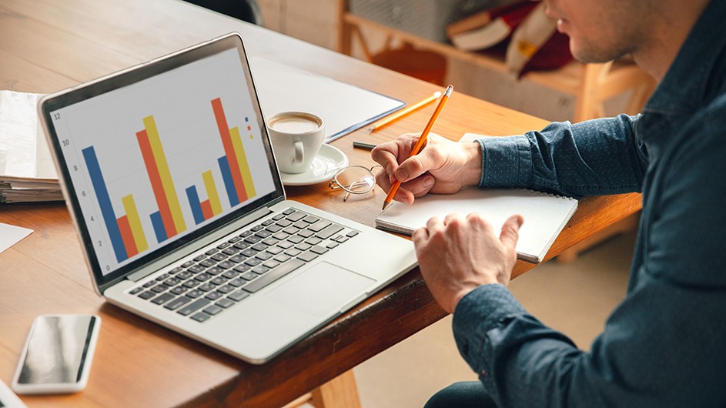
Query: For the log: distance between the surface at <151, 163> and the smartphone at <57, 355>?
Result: about 0.24 m
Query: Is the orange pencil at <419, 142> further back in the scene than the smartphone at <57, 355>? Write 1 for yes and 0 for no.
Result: 1
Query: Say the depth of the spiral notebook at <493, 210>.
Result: about 1.45 m
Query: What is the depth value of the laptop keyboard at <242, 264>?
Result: about 1.33 m
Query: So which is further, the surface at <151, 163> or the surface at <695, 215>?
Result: the surface at <151, 163>
